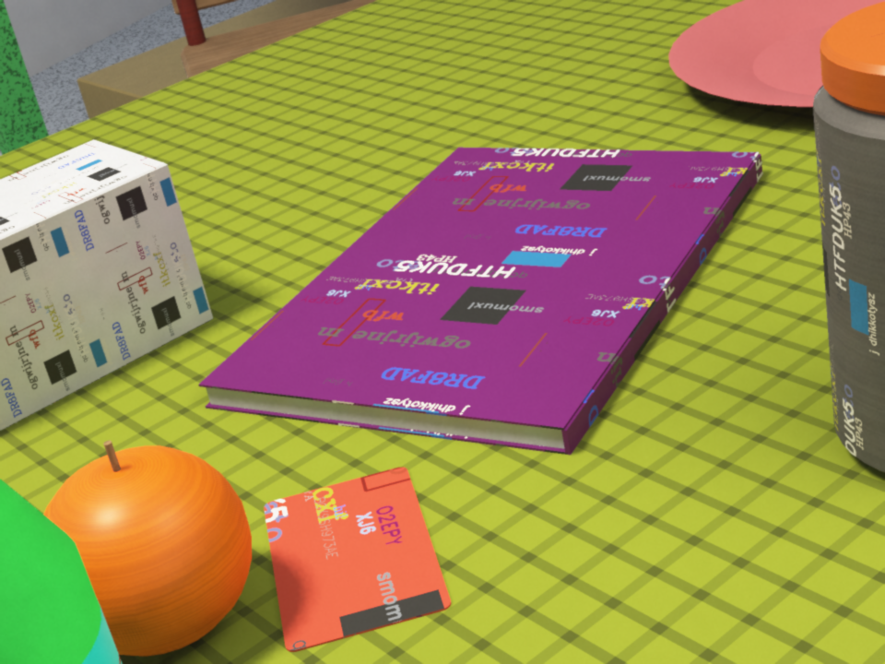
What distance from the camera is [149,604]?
42.9 centimetres

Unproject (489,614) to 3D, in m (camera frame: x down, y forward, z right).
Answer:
(0.088, 0.449, 0.015)

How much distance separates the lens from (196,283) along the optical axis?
65.7 centimetres

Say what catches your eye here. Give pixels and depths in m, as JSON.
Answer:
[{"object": "card", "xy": [352, 559], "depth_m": 0.485}]

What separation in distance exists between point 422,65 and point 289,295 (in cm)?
31.6

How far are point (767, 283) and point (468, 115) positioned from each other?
29.1 centimetres

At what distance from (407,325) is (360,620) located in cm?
17.4

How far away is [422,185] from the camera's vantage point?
73.2 cm

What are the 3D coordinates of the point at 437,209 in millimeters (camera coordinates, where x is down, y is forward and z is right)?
(-60, 702, -2)

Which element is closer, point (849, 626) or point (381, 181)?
point (849, 626)

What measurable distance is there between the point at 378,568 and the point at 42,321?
216 mm

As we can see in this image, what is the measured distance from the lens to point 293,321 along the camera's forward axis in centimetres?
62.5

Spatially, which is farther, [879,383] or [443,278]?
[443,278]

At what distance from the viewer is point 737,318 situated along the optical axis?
58.0 cm

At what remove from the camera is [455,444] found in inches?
21.16

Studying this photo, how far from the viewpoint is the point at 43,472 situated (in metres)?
0.57

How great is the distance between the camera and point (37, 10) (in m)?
3.92

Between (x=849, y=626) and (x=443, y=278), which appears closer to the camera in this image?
(x=849, y=626)
